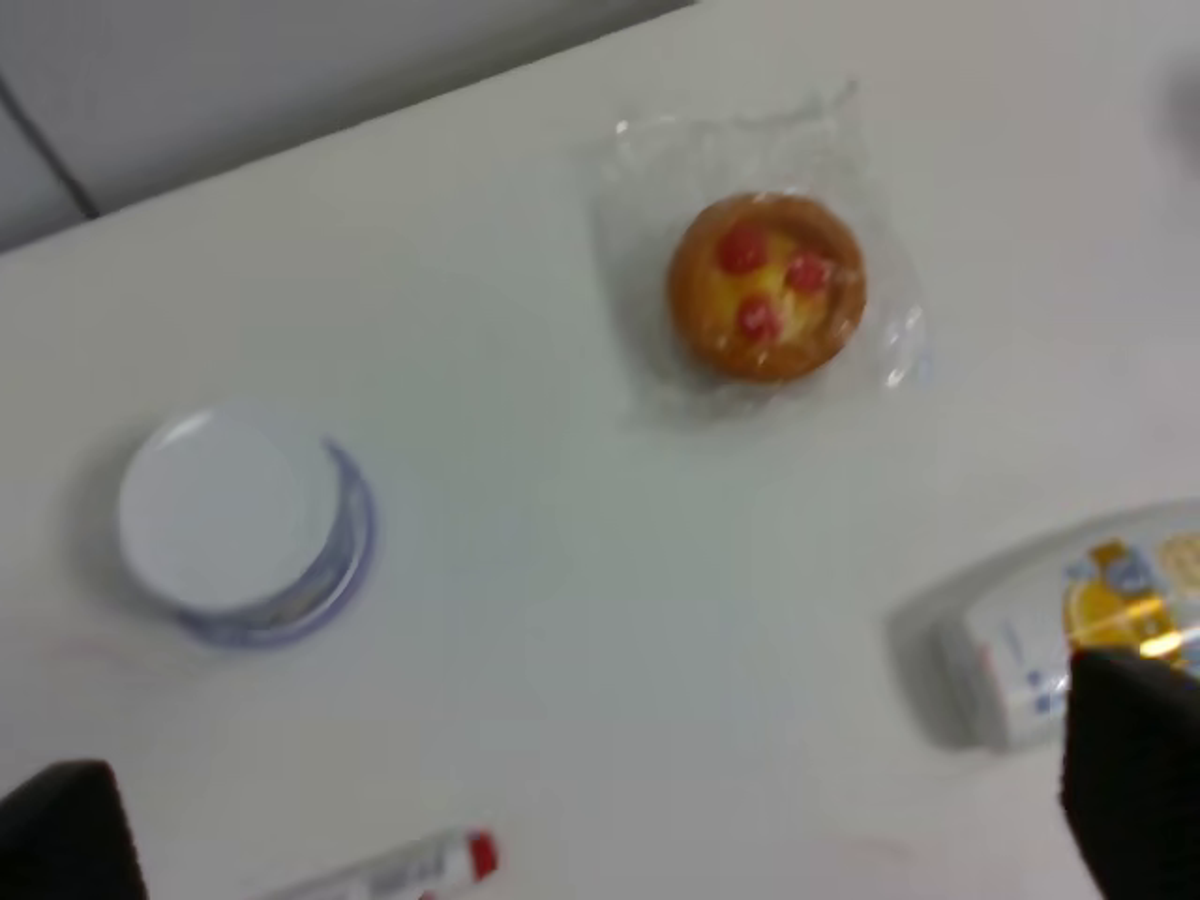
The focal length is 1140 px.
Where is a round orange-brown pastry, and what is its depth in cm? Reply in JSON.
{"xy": [769, 280], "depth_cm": 40.1}
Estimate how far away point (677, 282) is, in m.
0.41
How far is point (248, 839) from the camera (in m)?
0.36
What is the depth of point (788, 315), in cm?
39.8
